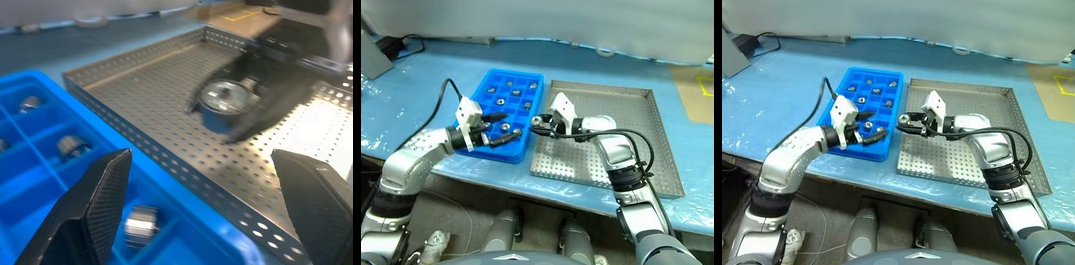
- Order pixel column 70, row 142 and the held roller at column 223, row 102 by distance to the camera: which is closest?
- The held roller at column 223, row 102.
- Which is nearer to the camera, would you say: pixel column 70, row 151 or pixel column 41, row 89?
- Pixel column 70, row 151.
- Tell me the distance from the viewpoint to pixel column 138, row 201.
- 22.0 cm.
- Identify the one closer to the camera: pixel column 281, row 114 or pixel column 279, row 155.
- Pixel column 279, row 155.
- Please report the distance between the lens and pixel column 243, row 123.
- 15.2 cm.
- How distant is pixel column 138, row 201 from pixel column 281, row 114?
- 15.5 cm.
